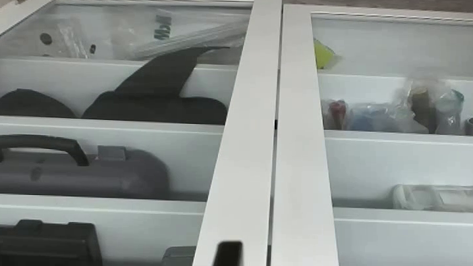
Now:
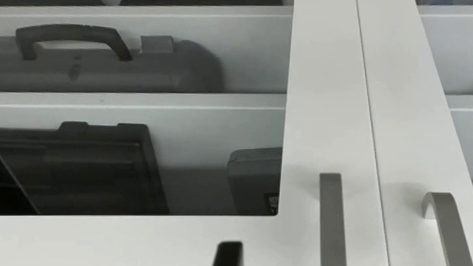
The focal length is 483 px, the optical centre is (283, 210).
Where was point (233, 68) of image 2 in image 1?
[178, 173]
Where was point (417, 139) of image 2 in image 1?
[305, 246]
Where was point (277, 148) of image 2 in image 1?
hidden
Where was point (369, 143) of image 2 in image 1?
[265, 249]
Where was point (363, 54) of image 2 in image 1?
[273, 174]
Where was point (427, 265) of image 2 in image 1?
out of view
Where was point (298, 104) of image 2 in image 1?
[214, 215]
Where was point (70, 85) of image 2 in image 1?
[31, 185]
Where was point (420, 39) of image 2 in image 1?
[322, 163]
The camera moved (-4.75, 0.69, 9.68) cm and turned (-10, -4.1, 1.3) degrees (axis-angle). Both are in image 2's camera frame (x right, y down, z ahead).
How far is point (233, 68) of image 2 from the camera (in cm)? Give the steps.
In image 1: (178, 173)
Lens distortion: small
With the camera's turn undone = (178, 173) rotated by (10, 4.1, -1.3) degrees = (210, 89)
Parallax in x = 210 - 233 = -23 px
Pixels from centre = 210 - 283 = -73 px
Depth = (focal length * move right - pixels from centre * move ahead) / parallax = (483 * (-4.75) - (-73) * 9.68) / (-23) = (-2294.25 - (-706.64)) / (-23) = -1587.61 / (-23) = 69.0 cm
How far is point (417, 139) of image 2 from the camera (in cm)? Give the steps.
In image 1: (305, 246)
Lens distortion: small
With the camera's turn undone = (305, 246) rotated by (10, 4.1, -1.3) degrees = (340, 160)
Parallax in x = 340 - 417 = -77 px
Pixels from centre = 340 - 283 = 57 px
Depth = (focal length * move right - pixels from centre * move ahead) / parallax = (483 * (-4.75) - 57 * 9.68) / (-77) = (-2294.25 - 551.76) / (-77) = -2846.01 / (-77) = 37.0 cm
